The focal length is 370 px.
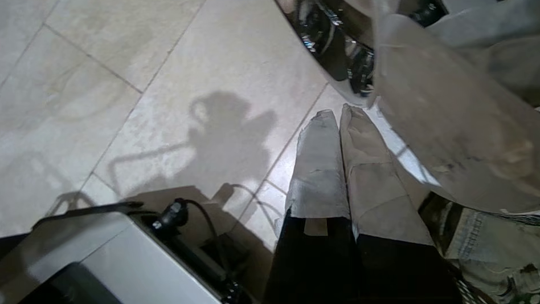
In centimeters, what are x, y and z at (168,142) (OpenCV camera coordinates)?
(-21.9, -2.2, 82.8)

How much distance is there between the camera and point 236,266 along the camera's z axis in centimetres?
64.2

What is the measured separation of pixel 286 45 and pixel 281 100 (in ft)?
0.388

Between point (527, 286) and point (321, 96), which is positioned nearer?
point (527, 286)

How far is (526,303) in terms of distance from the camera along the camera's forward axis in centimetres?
54.1

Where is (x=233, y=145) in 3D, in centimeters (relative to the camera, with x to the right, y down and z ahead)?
(-7.5, -1.5, 78.4)

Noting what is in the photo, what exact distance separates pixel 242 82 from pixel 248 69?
31 mm

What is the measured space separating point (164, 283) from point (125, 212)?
0.113 m

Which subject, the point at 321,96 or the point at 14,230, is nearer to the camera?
the point at 321,96

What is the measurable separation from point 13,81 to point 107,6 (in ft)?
1.005

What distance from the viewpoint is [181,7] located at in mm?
855

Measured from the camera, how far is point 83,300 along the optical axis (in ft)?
1.812

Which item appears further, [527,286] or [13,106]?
[13,106]

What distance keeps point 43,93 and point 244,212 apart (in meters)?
0.587

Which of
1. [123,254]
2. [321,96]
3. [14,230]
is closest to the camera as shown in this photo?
[123,254]

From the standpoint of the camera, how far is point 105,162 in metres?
0.869

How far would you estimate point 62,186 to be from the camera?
35.33 inches

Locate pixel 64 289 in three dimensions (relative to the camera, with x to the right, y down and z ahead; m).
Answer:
(-0.288, 0.192, 0.560)

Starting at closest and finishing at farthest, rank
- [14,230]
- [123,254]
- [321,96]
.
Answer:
[123,254] < [321,96] < [14,230]

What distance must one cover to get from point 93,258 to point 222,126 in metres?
0.353

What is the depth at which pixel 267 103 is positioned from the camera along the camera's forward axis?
0.773 m

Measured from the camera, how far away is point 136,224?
1.732 ft

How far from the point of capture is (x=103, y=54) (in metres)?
0.901
